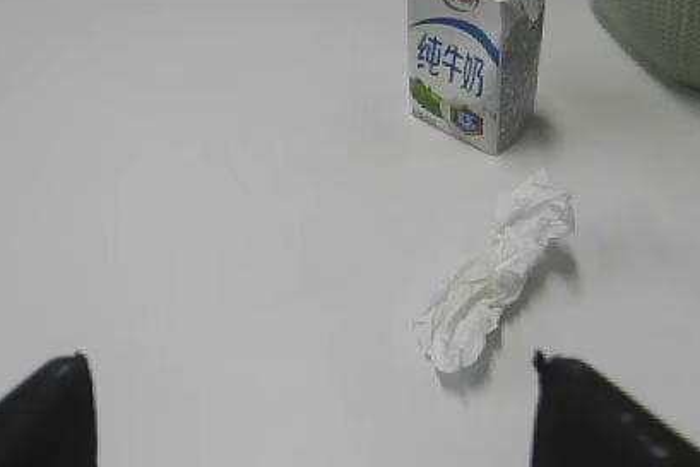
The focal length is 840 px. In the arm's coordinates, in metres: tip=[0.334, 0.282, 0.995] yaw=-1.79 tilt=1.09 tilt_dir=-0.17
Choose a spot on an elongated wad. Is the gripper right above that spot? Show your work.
Elongated wad: at (495, 276)
Going straight down, the gripper lands: below the picture
Offset right in the picture ≈ 0.070 m
Offset up in the picture ≈ 0.174 m
Picture right, in the arm's axes = (cos(yaw), sin(yaw)) = (cos(-1.79), sin(-1.79)) = (-0.217, -0.976)
Picture up, in the arm's axes = (-sin(yaw), cos(yaw)) = (0.976, -0.217)
Move = offset right × picture right + offset up × picture up = 0.070 × (-0.217, -0.976) + 0.174 × (0.976, -0.217) = (0.155, -0.106) m
New position = tip + move = (0.334, 0.282) + (0.155, -0.106) = (0.489, 0.176) m
Length of the move = √(0.155² + (-0.106)²) = 0.188 m
Lined up (within 0.02 m)? 0.188 ≥ 0.02, so no
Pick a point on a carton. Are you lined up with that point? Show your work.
Carton: at (476, 53)
Going straight down, the gripper lands: below the picture
Offset right in the picture ≈ 0.072 m
Offset up in the picture ≈ 0.281 m
Picture right, in the arm's axes = (cos(yaw), sin(yaw)) = (cos(-1.79), sin(-1.79)) = (-0.217, -0.976)
Picture up, in the arm's axes = (-sin(yaw), cos(yaw)) = (0.976, -0.217)
Move = offset right × picture right + offset up × picture up = 0.072 × (-0.217, -0.976) + 0.281 × (0.976, -0.217) = (0.259, -0.131) m
New position = tip + move = (0.334, 0.282) + (0.259, -0.131) = (0.593, 0.151) m
Length of the move = √(0.259² + (-0.131)²) = 0.290 m
Lined up (within 0.02 m)? 0.290 ≥ 0.02, so no
